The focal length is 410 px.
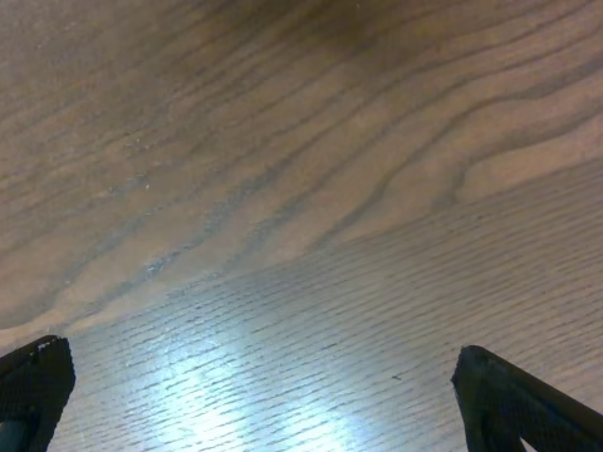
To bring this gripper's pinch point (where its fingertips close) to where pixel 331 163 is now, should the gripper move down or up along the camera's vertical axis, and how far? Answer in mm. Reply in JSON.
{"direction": "up", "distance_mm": 66}

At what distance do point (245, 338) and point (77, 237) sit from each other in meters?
0.11

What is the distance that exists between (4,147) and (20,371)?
173mm

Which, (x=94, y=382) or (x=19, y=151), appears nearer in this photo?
(x=19, y=151)

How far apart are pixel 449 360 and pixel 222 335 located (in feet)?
0.40

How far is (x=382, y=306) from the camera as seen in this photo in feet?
0.73

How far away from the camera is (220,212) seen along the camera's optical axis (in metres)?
0.21

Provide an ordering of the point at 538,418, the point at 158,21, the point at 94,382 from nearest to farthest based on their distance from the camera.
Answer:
the point at 538,418 < the point at 158,21 < the point at 94,382

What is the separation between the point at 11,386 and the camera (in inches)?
2.81

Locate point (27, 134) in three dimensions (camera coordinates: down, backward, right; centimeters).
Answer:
(-4.7, -19.7, -14.3)

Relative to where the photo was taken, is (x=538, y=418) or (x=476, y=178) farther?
(x=476, y=178)

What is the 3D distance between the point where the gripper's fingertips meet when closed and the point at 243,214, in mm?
124

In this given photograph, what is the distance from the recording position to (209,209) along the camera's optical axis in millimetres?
209

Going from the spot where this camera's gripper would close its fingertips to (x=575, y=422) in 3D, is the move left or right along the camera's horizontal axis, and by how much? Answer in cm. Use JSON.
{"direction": "right", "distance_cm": 5.1}

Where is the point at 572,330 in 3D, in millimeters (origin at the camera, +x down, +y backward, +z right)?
(55, -228, 141)

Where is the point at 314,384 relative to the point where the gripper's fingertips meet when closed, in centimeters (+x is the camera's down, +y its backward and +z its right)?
(5.3, -13.2, 1.7)

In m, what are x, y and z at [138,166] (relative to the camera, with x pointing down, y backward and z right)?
(-0.031, -0.203, -0.084)

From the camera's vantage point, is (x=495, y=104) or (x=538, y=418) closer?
(x=538, y=418)

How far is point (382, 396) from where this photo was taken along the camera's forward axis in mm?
229

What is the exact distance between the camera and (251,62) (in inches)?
7.83

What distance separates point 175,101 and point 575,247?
217 millimetres

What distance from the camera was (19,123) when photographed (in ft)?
0.64

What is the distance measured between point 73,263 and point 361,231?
0.507ft

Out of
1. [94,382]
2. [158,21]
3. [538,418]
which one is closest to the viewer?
[538,418]

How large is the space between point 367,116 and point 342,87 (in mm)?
19

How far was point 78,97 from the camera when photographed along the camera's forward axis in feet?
0.64

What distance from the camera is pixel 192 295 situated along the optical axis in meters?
0.21
